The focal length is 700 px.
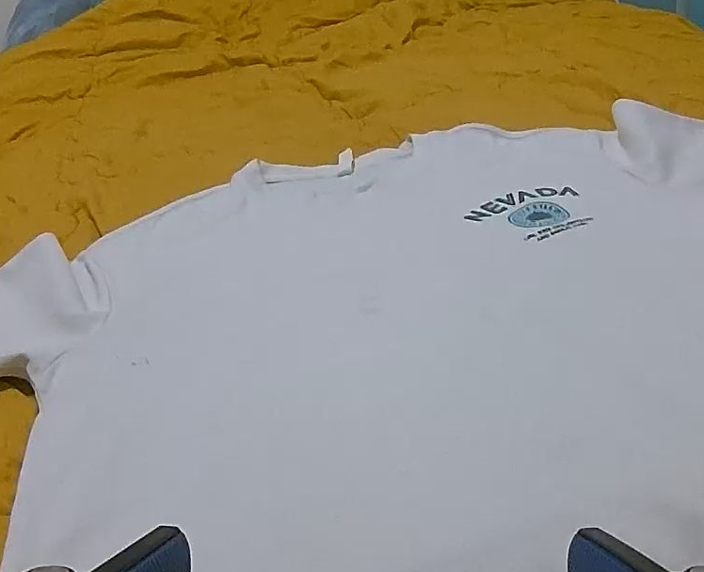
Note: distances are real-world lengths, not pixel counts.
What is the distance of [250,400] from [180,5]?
1342 mm

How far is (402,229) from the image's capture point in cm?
52.1

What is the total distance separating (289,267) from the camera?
1.615 ft

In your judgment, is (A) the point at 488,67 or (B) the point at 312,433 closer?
(B) the point at 312,433

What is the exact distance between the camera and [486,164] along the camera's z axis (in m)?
0.605

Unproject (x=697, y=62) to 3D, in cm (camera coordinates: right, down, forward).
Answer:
(47.4, -32.5, 85.2)

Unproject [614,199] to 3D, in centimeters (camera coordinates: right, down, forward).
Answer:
(20.0, -7.0, 50.9)

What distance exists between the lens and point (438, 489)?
254mm

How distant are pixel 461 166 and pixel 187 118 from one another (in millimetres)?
444

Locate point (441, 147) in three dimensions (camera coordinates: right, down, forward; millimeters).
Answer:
(83, -131, 642)

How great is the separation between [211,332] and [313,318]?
0.210ft

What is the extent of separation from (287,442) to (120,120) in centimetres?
78.2

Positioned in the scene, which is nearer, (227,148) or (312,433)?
(312,433)

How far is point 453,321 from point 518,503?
16.5 centimetres

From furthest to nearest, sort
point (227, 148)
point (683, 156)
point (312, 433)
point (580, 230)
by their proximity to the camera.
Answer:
point (227, 148) > point (683, 156) > point (580, 230) > point (312, 433)

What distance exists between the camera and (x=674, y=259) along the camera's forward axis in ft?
1.338

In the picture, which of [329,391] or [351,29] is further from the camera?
[351,29]

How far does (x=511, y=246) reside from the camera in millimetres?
470

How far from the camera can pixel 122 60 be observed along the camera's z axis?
1281mm

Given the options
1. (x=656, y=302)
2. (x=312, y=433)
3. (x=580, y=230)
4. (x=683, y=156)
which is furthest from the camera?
(x=683, y=156)

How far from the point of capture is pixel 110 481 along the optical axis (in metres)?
0.291

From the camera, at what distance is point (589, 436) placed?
0.270m

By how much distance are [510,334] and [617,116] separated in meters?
0.353
